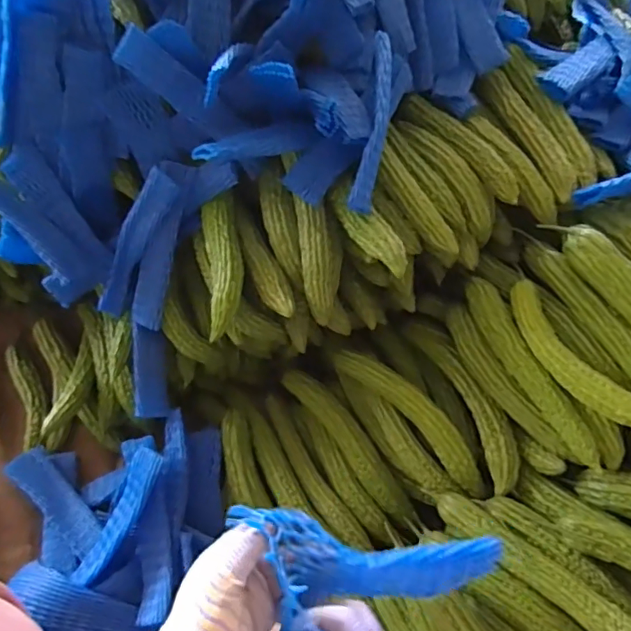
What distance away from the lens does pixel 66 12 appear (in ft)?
1.955

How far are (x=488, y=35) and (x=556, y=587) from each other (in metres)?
0.722

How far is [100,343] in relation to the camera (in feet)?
2.608

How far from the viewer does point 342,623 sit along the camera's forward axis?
35.4cm

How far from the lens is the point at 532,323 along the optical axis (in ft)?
2.210

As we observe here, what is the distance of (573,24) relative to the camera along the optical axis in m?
1.006

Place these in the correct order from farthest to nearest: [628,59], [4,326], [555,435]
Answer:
1. [4,326]
2. [628,59]
3. [555,435]

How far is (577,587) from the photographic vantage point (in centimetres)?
57.5

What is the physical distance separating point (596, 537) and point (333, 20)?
68.7cm

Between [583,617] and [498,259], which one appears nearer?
[583,617]

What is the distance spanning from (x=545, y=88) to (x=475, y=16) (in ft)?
0.477

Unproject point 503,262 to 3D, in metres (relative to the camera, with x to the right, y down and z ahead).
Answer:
(0.265, -0.077, 0.764)

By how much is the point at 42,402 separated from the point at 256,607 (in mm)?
599

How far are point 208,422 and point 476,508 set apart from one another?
420mm

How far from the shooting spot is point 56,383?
811 mm

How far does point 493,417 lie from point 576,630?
24.0cm

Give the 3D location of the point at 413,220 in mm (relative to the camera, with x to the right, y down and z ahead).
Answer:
(125, -125, 684)

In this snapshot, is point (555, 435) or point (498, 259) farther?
point (498, 259)

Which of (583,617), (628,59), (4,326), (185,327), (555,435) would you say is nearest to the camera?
(583,617)

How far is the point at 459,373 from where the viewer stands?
2.430ft

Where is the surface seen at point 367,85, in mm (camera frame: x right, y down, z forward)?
(68, -312, 700)

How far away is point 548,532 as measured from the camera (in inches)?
24.99
